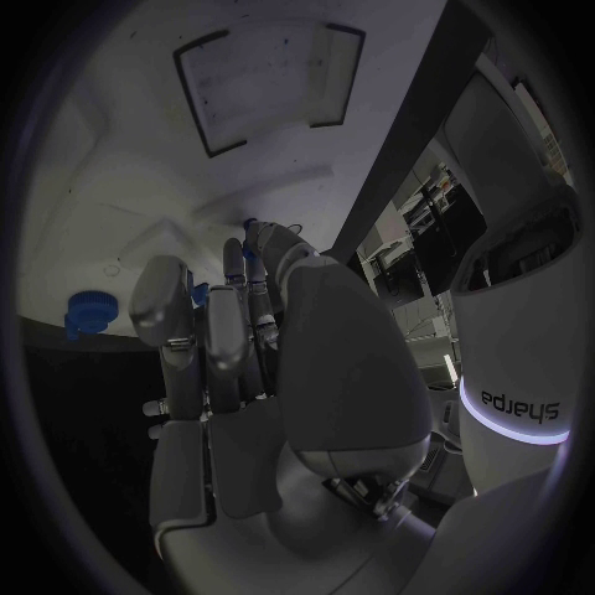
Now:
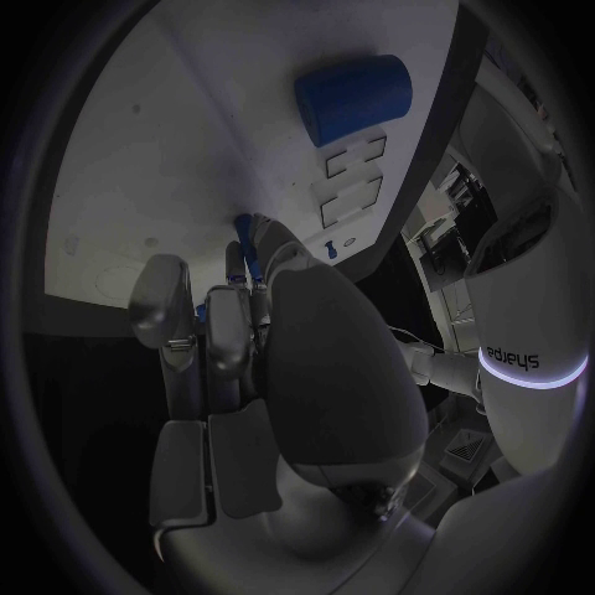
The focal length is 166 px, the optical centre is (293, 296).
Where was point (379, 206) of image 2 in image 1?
[345, 174]
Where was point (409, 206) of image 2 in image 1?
[383, 198]
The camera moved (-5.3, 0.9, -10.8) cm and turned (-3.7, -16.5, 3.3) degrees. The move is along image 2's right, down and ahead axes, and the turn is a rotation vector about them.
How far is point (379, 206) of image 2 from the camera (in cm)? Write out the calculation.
Same point in image 1: (345, 174)
Lens distortion: too large to triangulate
Depth by eye ~ 21.2 cm
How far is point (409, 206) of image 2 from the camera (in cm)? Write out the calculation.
Same point in image 1: (383, 198)
Lens distortion: too large to triangulate
Depth by eye ~ 25.3 cm
